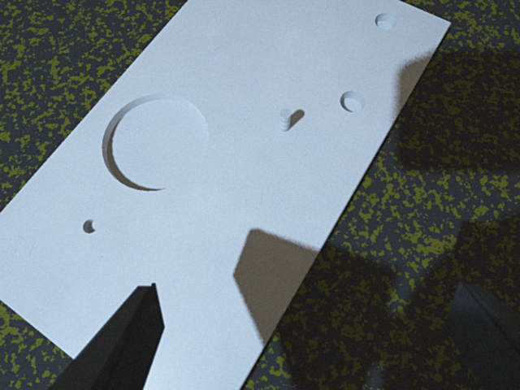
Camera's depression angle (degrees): 73
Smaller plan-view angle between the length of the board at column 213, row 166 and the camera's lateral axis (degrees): 58
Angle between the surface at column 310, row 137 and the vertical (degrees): 90
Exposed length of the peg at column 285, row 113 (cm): 1
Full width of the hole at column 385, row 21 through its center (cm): 1
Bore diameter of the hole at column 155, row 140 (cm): 5
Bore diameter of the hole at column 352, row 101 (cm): 1
